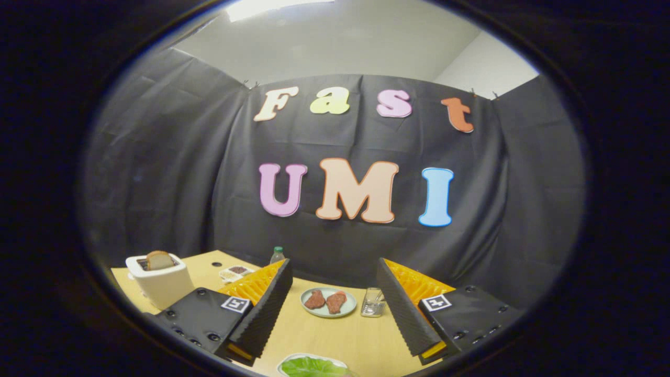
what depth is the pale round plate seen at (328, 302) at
Roughly 0.498 m from the viewpoint.
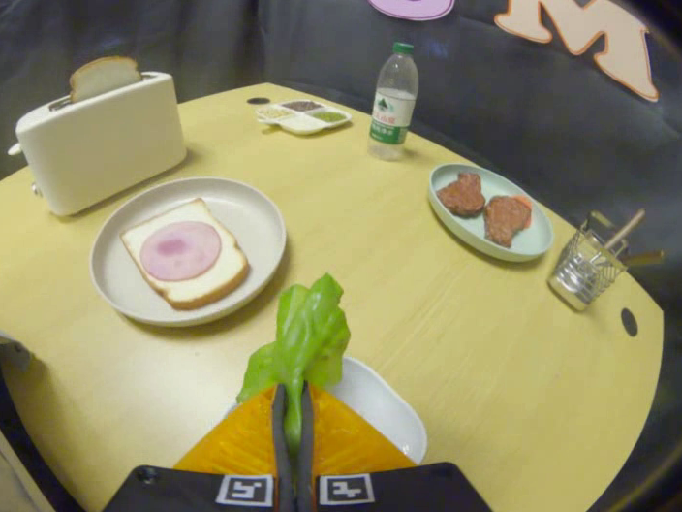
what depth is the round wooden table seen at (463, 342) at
Roughly 0.286 m from the viewpoint.
